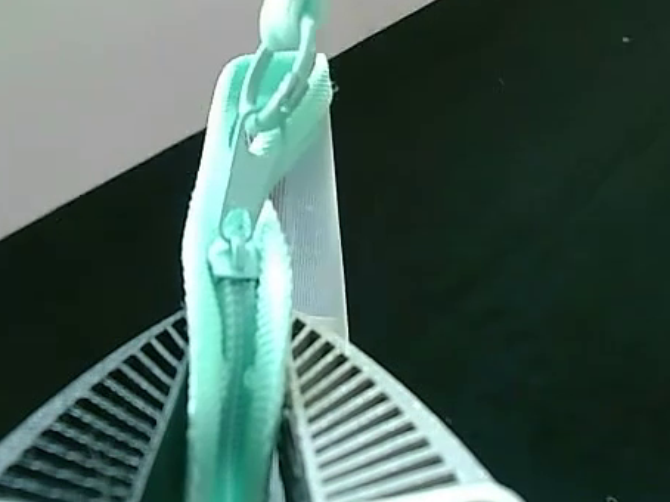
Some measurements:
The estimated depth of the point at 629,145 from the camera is 57.7 centimetres.
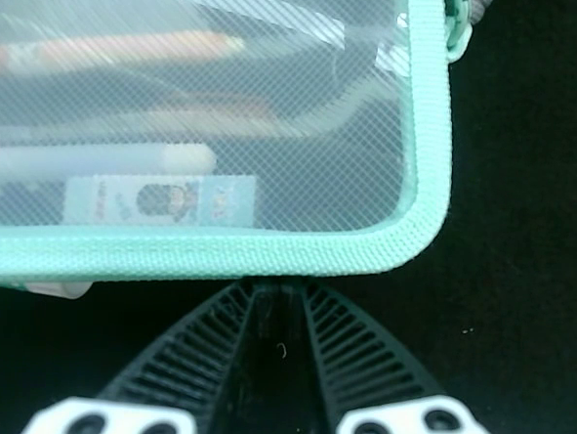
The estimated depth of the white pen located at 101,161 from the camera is 14.1 centimetres.
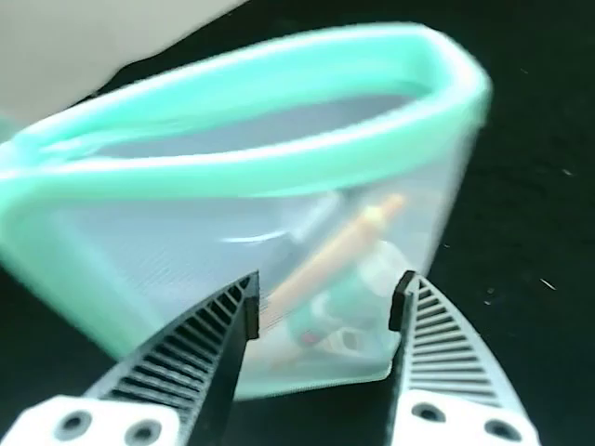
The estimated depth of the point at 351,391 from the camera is 26.9 centimetres.
